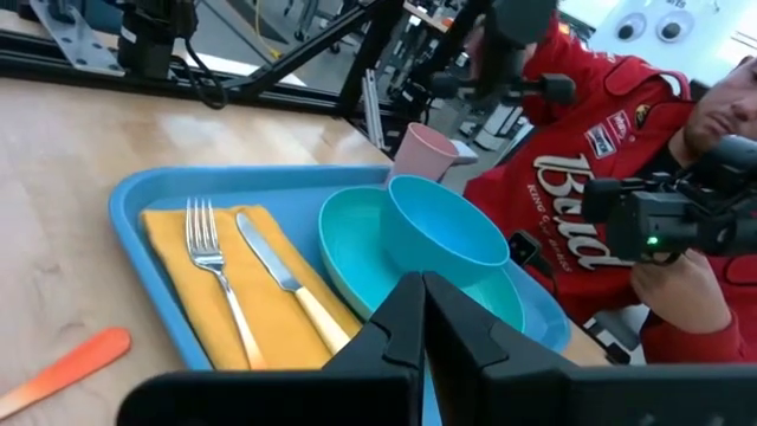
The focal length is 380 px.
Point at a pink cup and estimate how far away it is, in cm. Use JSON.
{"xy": [427, 154], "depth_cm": 51.4}
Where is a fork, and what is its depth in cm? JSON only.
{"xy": [204, 247], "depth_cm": 31.6}
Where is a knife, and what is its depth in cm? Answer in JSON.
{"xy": [335, 337], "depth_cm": 30.7}
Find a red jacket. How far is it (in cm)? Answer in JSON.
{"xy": [603, 135], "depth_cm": 57.9}
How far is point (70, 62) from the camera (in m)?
0.411
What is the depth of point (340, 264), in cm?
39.0
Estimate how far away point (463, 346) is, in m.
0.066
